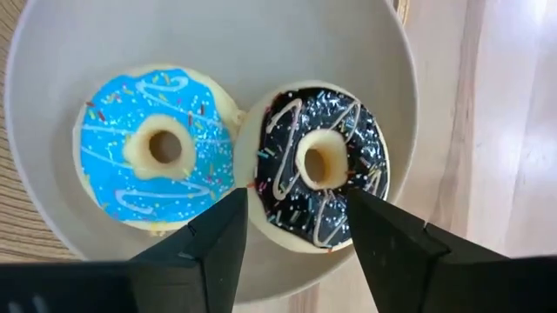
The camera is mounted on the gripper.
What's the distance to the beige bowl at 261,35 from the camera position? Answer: 159 millimetres
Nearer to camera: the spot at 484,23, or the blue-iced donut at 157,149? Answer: the blue-iced donut at 157,149
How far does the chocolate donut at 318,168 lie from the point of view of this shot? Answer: 144 millimetres
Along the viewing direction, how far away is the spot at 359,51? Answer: 168 millimetres
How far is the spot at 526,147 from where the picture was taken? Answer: 193 millimetres
